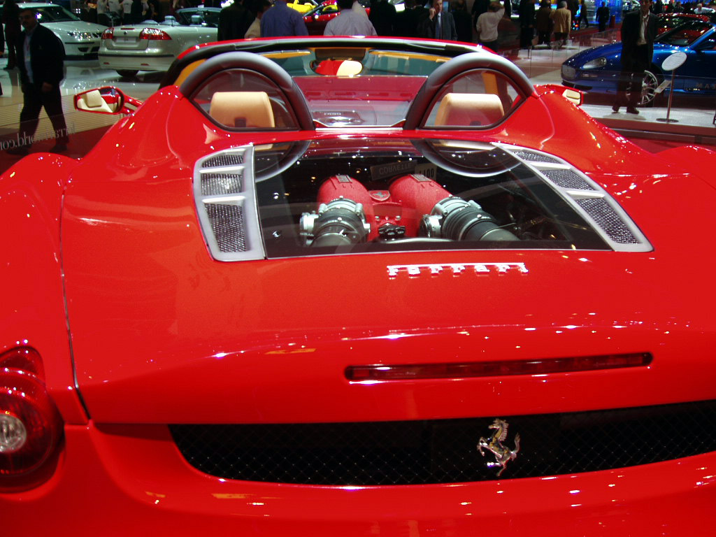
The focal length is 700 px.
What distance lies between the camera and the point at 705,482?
1.10 metres

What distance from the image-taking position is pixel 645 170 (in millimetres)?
2059

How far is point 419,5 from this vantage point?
9711 mm

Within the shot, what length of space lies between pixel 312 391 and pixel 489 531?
0.33 metres

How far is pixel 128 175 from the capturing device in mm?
1864

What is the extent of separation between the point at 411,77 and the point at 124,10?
33.5 ft

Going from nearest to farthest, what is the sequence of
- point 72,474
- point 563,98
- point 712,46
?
point 72,474 → point 563,98 → point 712,46

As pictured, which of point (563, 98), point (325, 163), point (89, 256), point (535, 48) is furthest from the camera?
point (535, 48)

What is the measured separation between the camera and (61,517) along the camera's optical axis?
105 cm

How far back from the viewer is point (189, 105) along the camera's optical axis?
8.38 feet

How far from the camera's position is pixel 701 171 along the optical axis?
2.07m

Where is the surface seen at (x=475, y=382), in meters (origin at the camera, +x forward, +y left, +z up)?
(1.00, -0.17, -0.16)

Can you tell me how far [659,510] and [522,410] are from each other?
28 cm

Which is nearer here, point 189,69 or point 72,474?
point 72,474

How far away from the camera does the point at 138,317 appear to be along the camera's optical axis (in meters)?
1.11

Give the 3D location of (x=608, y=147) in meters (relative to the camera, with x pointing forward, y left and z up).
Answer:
(2.31, -0.83, 0.40)

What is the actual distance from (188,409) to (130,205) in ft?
2.45

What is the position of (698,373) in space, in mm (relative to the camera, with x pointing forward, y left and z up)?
(1052, -510, -157)

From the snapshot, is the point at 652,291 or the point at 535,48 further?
the point at 535,48

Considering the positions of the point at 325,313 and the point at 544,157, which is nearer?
the point at 325,313

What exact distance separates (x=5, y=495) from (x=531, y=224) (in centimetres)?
129

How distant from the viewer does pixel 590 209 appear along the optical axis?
5.57ft

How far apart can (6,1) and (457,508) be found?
7.67m
